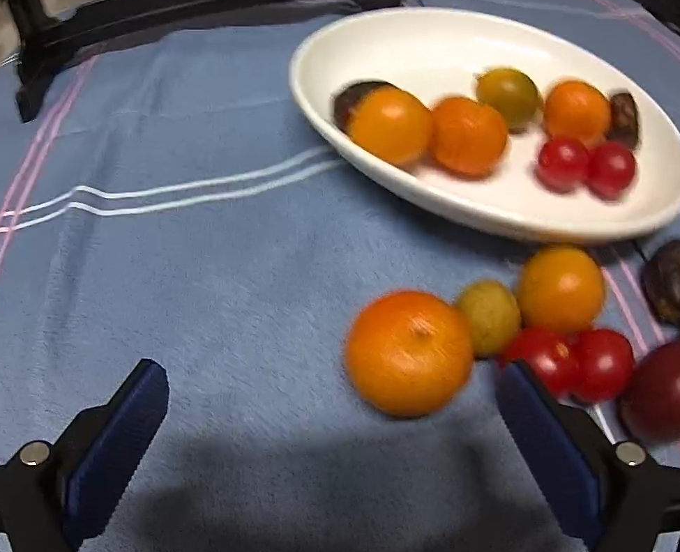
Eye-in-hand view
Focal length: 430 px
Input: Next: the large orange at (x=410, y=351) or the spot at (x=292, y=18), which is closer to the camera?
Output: Comparing the large orange at (x=410, y=351) with the spot at (x=292, y=18), the nearer to the camera is the large orange at (x=410, y=351).
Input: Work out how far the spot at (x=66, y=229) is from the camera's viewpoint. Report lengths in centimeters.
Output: The distance from the camera to the spot at (x=66, y=229) is 19.5 centimeters.
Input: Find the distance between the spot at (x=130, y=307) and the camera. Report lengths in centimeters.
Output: Measured from the camera, the spot at (x=130, y=307) is 17.0 centimeters away.
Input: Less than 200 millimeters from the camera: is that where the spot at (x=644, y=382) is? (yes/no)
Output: yes
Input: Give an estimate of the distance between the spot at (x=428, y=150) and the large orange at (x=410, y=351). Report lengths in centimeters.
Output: The large orange at (x=410, y=351) lies at a distance from the spot at (x=428, y=150) of about 11.2 centimeters.
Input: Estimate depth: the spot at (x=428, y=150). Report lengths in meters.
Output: The camera sees the spot at (x=428, y=150) at a depth of 0.199 meters.
